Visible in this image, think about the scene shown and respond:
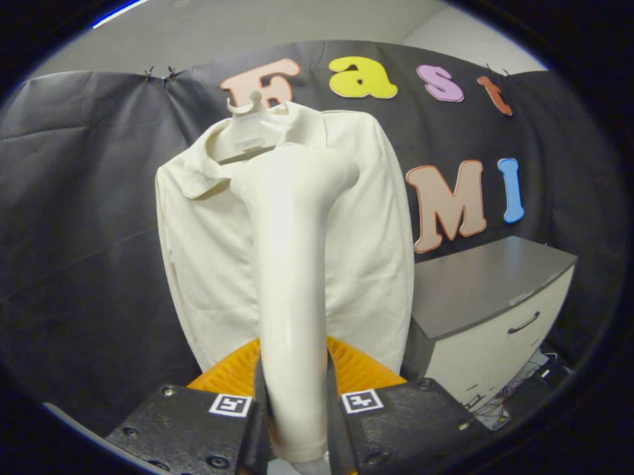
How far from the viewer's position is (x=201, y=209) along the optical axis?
305mm

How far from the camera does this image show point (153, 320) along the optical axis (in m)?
0.399

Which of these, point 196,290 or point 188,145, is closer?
point 196,290

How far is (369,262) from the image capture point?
0.299m

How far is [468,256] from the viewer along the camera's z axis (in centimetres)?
54.0

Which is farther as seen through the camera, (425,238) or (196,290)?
(425,238)

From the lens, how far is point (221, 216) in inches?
12.00

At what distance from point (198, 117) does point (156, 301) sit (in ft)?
2.161

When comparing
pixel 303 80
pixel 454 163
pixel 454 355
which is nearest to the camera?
pixel 454 355

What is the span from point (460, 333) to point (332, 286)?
0.231m

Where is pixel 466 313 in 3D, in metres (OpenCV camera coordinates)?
(0.262, 0.146, 0.310)

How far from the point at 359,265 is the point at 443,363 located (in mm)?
262

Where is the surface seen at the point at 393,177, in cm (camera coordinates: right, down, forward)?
(11.0, -9.9, 30.3)

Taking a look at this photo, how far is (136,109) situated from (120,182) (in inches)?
12.00

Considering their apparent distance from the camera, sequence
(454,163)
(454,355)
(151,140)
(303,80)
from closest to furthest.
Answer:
(454,355)
(151,140)
(303,80)
(454,163)

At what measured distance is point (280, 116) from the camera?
0.308 metres

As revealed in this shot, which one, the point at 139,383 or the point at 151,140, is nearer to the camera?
the point at 139,383

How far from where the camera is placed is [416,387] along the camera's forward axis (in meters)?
0.063

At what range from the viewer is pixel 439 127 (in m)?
0.608

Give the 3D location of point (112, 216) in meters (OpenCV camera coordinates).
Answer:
(-0.466, -0.062, 0.364)

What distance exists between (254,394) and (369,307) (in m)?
0.258

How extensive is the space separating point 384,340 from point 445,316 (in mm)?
123

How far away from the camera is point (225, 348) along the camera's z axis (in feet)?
1.043
